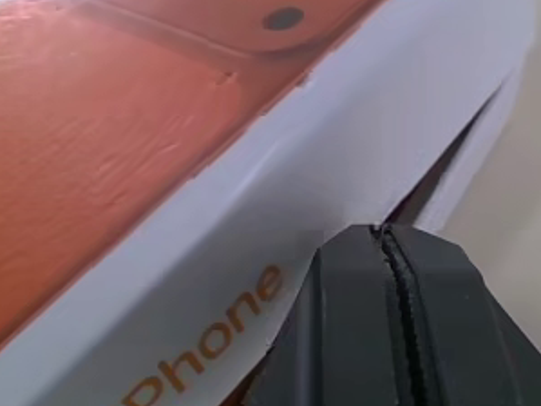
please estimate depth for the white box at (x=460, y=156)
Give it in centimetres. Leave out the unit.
13.2
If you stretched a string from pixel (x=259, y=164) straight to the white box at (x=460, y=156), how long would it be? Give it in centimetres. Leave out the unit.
5.5
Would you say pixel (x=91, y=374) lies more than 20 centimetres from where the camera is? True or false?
false
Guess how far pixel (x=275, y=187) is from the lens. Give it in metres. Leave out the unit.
0.092
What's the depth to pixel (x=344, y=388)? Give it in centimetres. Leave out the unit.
6.3
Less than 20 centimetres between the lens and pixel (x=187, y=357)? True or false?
true
